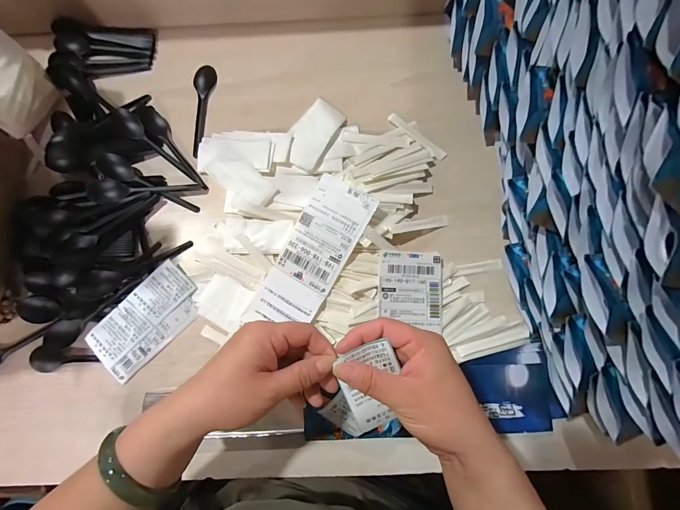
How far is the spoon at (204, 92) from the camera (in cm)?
46.0
